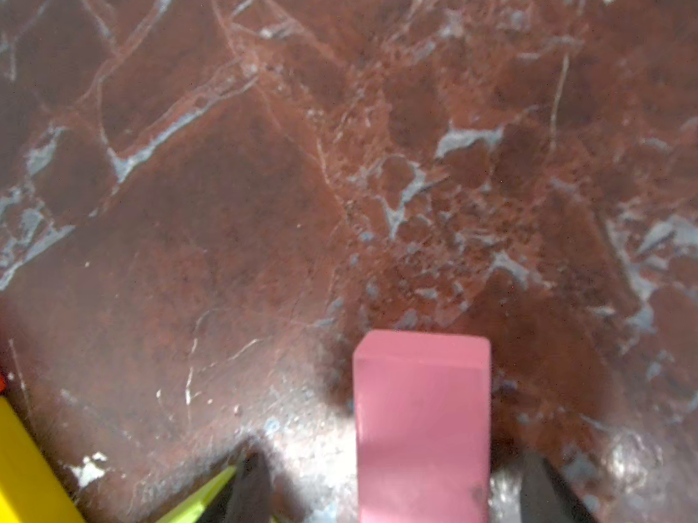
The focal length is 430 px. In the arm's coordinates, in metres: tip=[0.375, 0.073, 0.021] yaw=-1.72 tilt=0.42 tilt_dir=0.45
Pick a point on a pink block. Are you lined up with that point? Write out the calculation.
Pink block: pixel (420, 464)
Where the gripper would land: (395, 471)
Error right in the picture: about 0.006 m
Error up in the picture: about 0.003 m
Picture right, in the arm's axes = (cos(yaw), sin(yaw)) = (cos(-1.72), sin(-1.72)) = (-0.149, -0.989)
Picture up, in the arm's axes = (-sin(yaw), cos(yaw)) = (0.989, -0.149)
Move = error right * picture right + error up * picture up = 0.006 * (-0.149, -0.989) + 0.003 * (0.989, -0.149) = (0.002, -0.006) m
Goal = tip + move = (0.375, 0.073) + (0.002, -0.006) = (0.377, 0.067) m
Length of the move = sqrt(0.002^2 + (-0.006)^2) = 0.006 m
Lined up (within 0.02 m)? 0.006 < 0.02, so yes
